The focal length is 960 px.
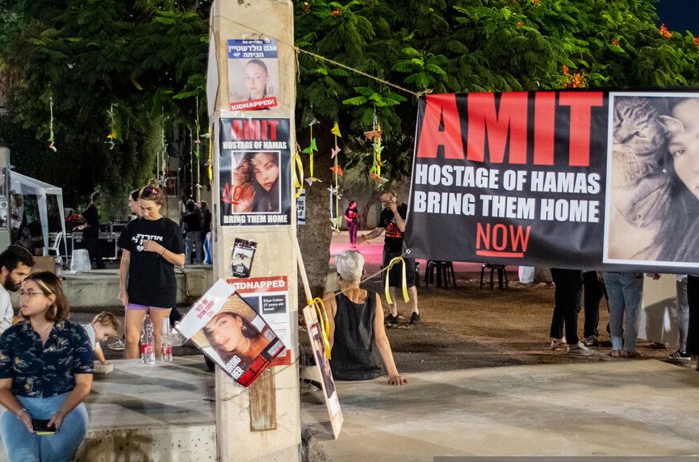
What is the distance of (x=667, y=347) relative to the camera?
35.6 ft

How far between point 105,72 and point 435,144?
9564 mm

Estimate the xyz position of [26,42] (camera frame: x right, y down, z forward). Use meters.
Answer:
(-4.85, -2.83, 15.11)

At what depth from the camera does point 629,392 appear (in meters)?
6.86

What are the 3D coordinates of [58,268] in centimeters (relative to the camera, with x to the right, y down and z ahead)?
(-633, 83, 2170)

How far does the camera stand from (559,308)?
1052 centimetres

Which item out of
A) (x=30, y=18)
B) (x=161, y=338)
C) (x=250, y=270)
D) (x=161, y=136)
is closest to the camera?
(x=250, y=270)

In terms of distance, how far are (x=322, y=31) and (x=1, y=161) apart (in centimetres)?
873

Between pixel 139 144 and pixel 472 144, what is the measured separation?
1418 inches

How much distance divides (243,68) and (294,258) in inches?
43.1

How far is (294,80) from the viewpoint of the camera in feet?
18.4

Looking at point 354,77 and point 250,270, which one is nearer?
point 250,270

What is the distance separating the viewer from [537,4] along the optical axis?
14.9 m

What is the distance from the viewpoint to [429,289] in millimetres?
18597

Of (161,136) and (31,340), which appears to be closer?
(31,340)

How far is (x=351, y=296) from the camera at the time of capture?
7.06m

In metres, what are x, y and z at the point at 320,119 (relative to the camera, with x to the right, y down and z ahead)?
(-0.43, -1.71, 14.92)

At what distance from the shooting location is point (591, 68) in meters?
15.5

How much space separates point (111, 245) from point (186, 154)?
624 centimetres

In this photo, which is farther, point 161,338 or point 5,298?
point 161,338

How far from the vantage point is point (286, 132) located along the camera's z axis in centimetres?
551

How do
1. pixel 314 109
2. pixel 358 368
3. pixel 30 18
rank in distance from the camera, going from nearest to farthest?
pixel 358 368, pixel 314 109, pixel 30 18

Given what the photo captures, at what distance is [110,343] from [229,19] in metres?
6.82
